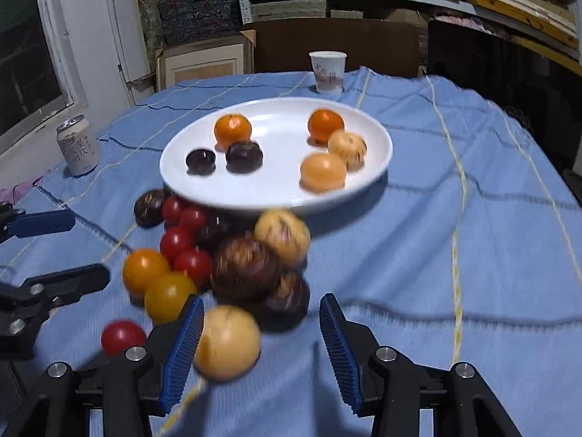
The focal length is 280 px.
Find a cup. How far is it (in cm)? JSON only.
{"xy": [327, 64], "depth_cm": 45.5}
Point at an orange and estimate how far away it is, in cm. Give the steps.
Pixel: (232, 128)
Edges: (215, 136), (249, 122)
Size in the image = sqrt((249 - 215)^2 + (136 - 122)^2) = 37 px
Real size ≈ 4.4 cm
Depth = focal length * real size / size in the image = 280 * 4.4 / 37 = 33.3 cm
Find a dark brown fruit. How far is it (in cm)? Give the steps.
Pixel: (247, 269)
Edges: (213, 264), (280, 276)
Size in the image = sqrt((280 - 213)^2 + (276 - 264)^2) = 68 px
Real size ≈ 4.0 cm
Depth = focal length * real size / size in the image = 280 * 4.0 / 68 = 16.5 cm
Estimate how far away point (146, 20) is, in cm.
126.4
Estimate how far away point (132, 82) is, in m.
1.380
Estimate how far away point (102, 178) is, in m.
0.359
